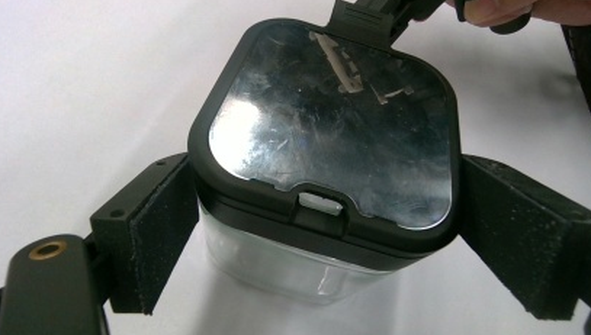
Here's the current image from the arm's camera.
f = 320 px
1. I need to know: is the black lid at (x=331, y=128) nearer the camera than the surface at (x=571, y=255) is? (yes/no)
no
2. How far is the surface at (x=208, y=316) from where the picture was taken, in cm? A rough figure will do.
It's about 13 centimetres away.
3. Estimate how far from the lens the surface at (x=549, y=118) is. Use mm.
Maybe 251 millimetres.
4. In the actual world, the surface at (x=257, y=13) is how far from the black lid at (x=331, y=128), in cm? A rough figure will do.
That's roughly 20 centimetres.
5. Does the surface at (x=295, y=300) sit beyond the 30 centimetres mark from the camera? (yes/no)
no
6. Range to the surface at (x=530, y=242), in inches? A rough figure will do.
The camera is 3 inches from the surface at (x=530, y=242).
